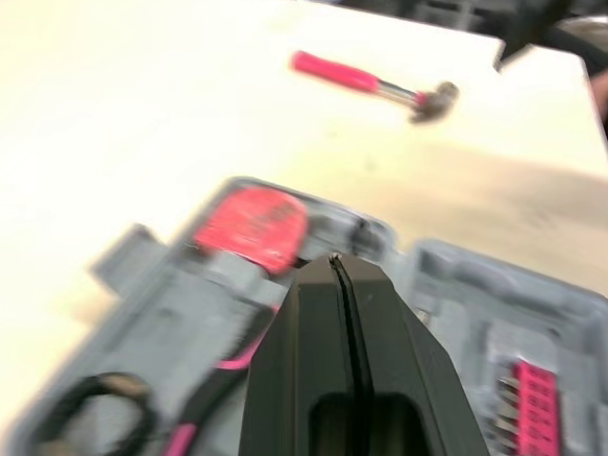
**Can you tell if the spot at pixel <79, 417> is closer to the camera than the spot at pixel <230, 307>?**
yes

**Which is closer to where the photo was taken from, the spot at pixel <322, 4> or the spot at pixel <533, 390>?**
spot at pixel <533, 390>

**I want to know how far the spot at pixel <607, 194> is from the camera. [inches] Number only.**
13.3

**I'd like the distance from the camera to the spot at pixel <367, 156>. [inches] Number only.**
13.9

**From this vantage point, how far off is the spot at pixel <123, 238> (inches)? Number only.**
8.6

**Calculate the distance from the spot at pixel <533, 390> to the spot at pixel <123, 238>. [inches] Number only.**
8.7

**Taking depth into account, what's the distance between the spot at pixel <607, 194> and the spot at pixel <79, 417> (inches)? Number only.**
15.9

